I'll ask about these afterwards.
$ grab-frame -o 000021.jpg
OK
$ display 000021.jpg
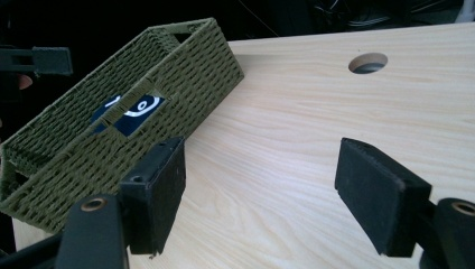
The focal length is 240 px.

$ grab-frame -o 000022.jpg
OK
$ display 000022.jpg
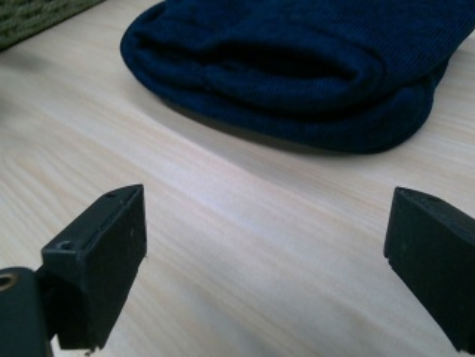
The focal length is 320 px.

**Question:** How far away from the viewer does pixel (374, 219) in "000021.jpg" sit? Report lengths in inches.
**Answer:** Roughly 2.9 inches.

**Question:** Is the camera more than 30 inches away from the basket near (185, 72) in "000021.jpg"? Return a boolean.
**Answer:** false

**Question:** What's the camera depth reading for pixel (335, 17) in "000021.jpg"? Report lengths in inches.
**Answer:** The camera is 60.5 inches from pixel (335, 17) in "000021.jpg".

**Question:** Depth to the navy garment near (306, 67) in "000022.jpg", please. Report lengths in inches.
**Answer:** Approximately 6.0 inches.

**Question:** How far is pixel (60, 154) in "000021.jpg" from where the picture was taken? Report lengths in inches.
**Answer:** Around 11.6 inches.

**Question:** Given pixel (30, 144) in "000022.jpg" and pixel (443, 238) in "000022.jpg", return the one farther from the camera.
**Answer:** I think pixel (30, 144) in "000022.jpg".

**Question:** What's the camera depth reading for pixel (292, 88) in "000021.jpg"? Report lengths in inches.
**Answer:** About 15.0 inches.

